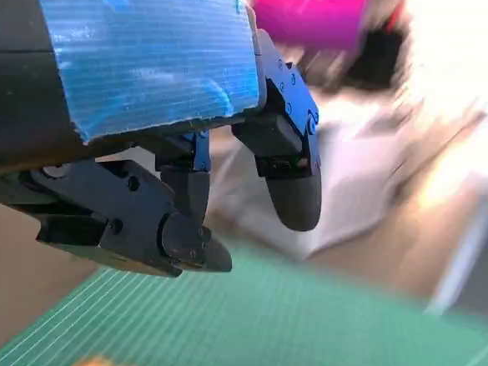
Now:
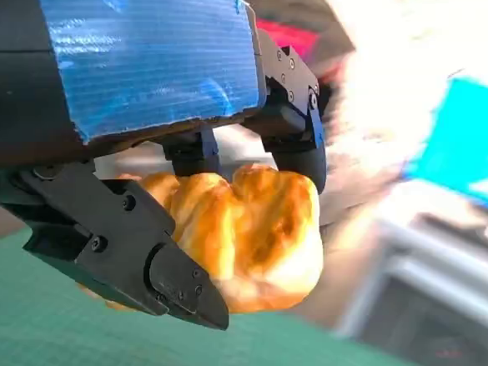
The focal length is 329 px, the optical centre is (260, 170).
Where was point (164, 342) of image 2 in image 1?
[280, 345]
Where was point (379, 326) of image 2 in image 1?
[487, 286]
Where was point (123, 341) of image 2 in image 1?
[242, 348]
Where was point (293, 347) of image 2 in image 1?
[411, 339]
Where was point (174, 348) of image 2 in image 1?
[291, 352]
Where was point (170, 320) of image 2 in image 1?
[281, 321]
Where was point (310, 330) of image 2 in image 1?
[426, 317]
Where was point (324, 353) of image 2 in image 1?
[448, 343]
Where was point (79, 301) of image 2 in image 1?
[194, 311]
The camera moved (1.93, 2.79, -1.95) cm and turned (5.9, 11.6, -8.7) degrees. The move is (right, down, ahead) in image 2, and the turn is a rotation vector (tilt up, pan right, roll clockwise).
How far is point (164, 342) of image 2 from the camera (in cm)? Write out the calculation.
Match in image 1: (280, 345)
Lens distortion: small
With the camera's turn undone = (280, 345) rotated by (-5.9, -11.6, 8.7) degrees = (181, 391)
Shift in y = 391 - 342 = 49 px
Pixels from centre = 391 - 170 = 221 px
Depth = (focal length * move down - pixels from centre * move ahead) / shift = (329 * 2.79 - 221 * (-1.95)) / 49 = (917.91 - (-430.95)) / 49 = 1348.86 / 49 = 27.5 cm
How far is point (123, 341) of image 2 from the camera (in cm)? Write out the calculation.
Match in image 1: (242, 348)
Lens distortion: small
With the camera's turn undone = (242, 348) rotated by (-5.9, -11.6, 8.7) degrees = (137, 393)
Shift in y = 393 - 341 = 52 px
Pixels from centre = 393 - 170 = 223 px
Depth = (focal length * move down - pixels from centre * move ahead) / shift = (329 * 2.79 - 223 * (-1.95)) / 52 = (917.91 - (-434.85)) / 52 = 1352.76 / 52 = 26.0 cm
